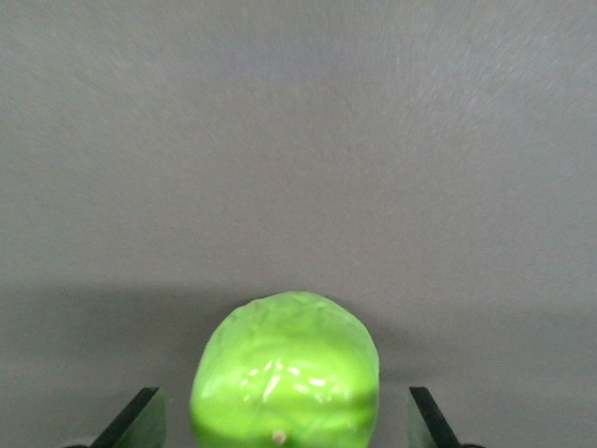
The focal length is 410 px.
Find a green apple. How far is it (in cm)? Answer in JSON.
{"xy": [285, 398], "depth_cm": 12.5}
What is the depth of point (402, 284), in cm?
19.1
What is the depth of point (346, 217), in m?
0.186
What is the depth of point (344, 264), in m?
0.190
